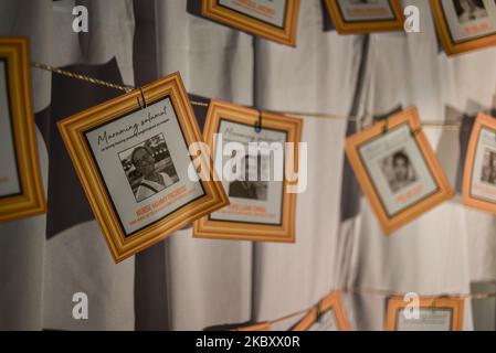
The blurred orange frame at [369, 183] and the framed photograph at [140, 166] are 0.45 m apart.
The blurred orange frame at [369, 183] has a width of 0.19 m.
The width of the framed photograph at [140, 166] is 0.21 m.
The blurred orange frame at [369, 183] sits 1.57 m from the camera.
